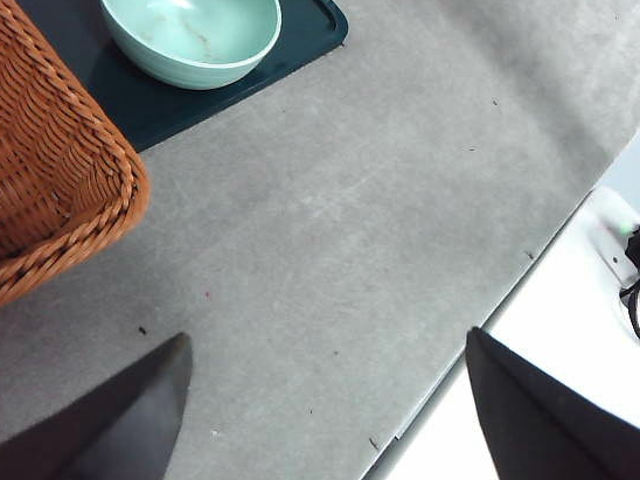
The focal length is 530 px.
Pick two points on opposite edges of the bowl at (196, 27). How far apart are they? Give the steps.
Physical size: about 12.1 cm
Opposite edges: (103, 13), (280, 13)
Apparent size = 280 - 103 = 177 px
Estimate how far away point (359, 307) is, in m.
0.371
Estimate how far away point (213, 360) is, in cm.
31.8
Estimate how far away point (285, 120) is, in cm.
41.6
